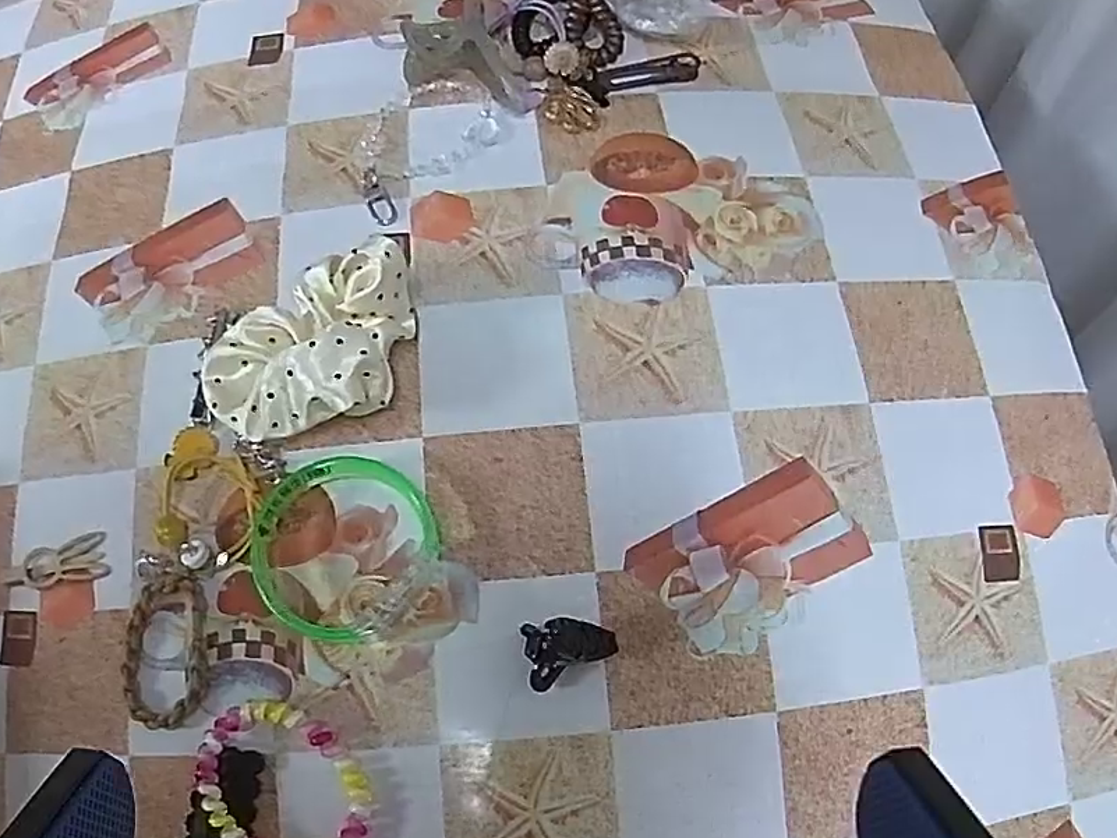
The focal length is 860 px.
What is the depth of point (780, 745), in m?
0.316
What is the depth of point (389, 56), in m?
0.430
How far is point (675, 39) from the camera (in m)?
0.422
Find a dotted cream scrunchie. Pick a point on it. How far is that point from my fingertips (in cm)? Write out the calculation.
Where the fingertips would meet: pixel (499, 752), depth ~ 12.9 cm
Dotted cream scrunchie: pixel (308, 364), depth ~ 33.0 cm
Ahead = object depth - fingertip depth = 33.0 - 12.9 = 20.1 cm
Right of the fingertips ~ -7.4 cm
Down from the fingertips ~ -9.6 cm
Total distance = sqrt(ahead**2 + right**2 + down**2) = sqrt(20.1**2 + (-7.4)**2 + (-9.6)**2) = 23.5 cm
